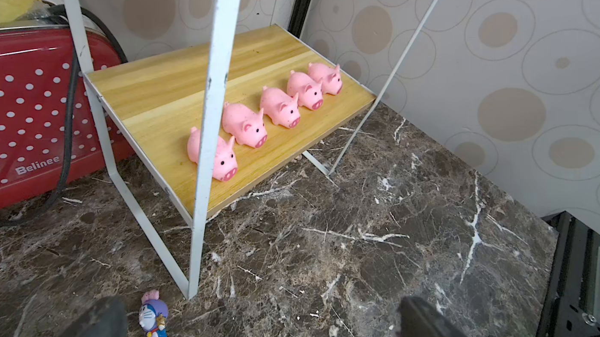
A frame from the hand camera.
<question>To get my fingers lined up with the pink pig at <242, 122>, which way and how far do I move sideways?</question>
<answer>Close to 16 millimetres to the left.</answer>
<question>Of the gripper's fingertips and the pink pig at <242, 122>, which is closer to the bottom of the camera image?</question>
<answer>The gripper's fingertips are closer to the bottom edge than the pink pig at <242, 122>.</answer>
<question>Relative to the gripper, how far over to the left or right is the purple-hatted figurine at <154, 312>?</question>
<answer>Something like 108 millimetres to the left.</answer>
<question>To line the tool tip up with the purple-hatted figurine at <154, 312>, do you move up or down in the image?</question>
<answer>It has to go down to point at the purple-hatted figurine at <154, 312>.</answer>
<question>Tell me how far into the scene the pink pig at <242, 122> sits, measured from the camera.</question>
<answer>The pink pig at <242, 122> sits about 261 millimetres away.</answer>
